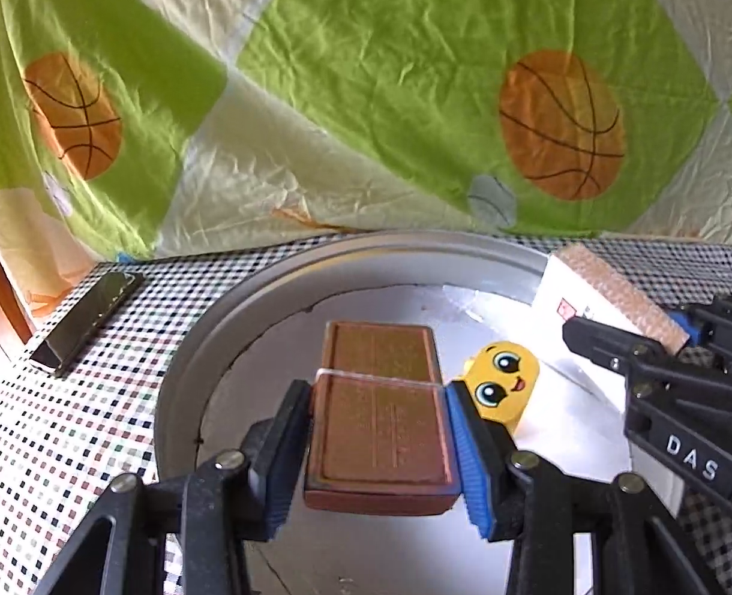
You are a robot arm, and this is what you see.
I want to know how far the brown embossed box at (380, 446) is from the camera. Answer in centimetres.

9.6

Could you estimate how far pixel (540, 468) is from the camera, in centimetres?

7.0

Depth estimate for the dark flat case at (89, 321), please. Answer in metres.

0.301

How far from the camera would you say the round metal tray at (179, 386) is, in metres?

0.175

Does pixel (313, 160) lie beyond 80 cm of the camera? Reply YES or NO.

NO

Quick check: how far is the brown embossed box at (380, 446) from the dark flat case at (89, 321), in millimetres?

357

